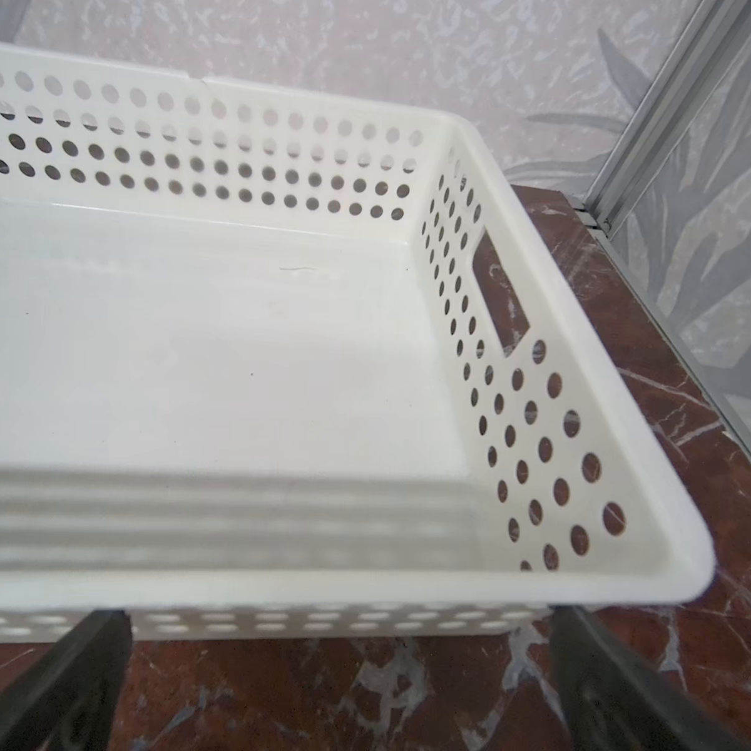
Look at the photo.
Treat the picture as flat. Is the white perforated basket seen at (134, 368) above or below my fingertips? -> In the picture, the white perforated basket seen at (134, 368) is above the fingertips.
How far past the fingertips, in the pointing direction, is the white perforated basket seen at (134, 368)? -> Something like 5 in.
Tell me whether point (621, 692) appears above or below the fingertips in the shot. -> In the shot, point (621, 692) is below the fingertips.
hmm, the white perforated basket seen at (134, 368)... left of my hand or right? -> left
